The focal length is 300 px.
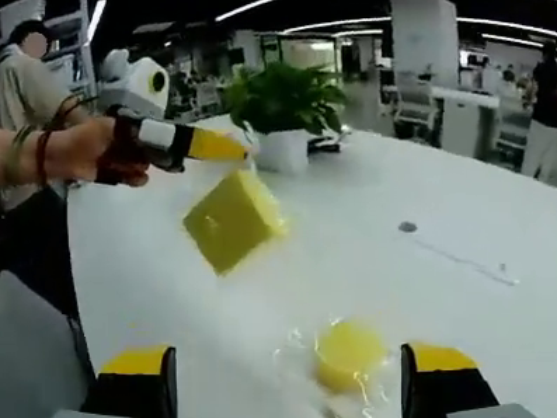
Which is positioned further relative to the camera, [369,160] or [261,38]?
[261,38]

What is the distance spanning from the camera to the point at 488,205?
60.4 centimetres

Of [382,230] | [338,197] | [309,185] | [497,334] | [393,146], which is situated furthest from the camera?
[393,146]

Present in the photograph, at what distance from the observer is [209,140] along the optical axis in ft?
0.826

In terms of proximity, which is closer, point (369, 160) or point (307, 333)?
point (307, 333)

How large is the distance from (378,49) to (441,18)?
4.719ft

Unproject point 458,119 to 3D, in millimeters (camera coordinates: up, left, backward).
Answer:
(955, -1867, -2596)

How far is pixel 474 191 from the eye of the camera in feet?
2.221

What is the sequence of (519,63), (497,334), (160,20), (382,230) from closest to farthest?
(497,334) → (382,230) → (519,63) → (160,20)

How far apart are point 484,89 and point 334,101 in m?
5.194

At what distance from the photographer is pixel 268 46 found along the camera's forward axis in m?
5.599

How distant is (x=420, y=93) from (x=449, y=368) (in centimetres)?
352.4

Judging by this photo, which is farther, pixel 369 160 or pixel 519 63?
pixel 519 63

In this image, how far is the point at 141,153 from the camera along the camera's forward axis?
277mm

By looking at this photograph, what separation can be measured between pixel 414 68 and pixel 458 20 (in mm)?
1678

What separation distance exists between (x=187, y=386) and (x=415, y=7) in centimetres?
606.9

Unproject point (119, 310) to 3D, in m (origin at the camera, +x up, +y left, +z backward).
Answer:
(-0.167, 0.266, -0.424)

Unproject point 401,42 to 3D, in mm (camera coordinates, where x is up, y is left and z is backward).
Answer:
(3133, -2264, -4559)

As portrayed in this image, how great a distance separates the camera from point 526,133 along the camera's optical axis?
6.556ft

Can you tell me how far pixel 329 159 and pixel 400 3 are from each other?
17.645 feet

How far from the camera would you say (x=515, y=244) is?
18.12 inches

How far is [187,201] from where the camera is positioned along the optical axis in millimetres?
778

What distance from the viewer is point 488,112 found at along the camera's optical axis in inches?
96.91
